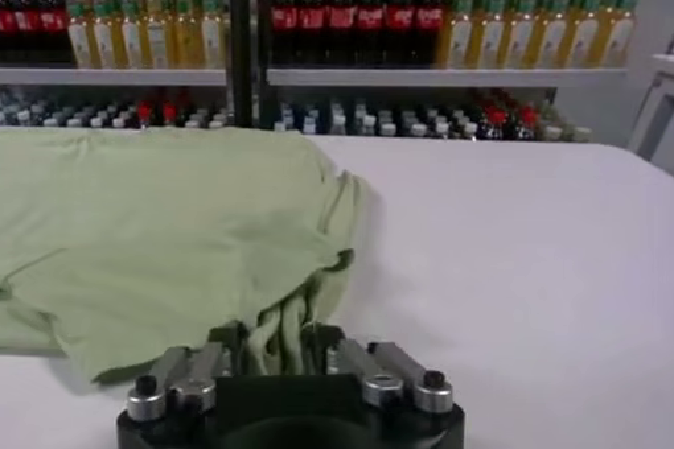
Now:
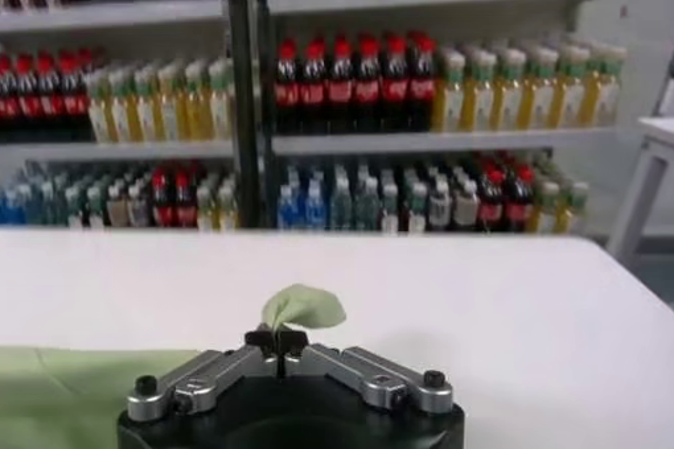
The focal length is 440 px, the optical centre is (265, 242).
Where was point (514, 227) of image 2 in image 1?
hidden
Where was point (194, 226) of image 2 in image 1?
hidden
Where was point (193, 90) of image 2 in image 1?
[184, 11]
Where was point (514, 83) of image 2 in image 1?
[525, 16]
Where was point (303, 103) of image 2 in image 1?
[301, 28]
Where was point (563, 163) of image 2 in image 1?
[563, 110]
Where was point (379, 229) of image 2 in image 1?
hidden
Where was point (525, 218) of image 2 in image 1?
hidden
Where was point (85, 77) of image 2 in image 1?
out of view
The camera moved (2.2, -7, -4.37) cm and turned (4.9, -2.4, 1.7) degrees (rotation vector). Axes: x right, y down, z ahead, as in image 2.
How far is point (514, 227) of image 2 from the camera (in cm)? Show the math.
Match in image 1: hidden, so can't triangulate
Estimated depth: about 125.0 cm
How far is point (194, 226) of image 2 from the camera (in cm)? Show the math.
Match in image 1: hidden, so can't triangulate
Estimated depth: about 138.9 cm
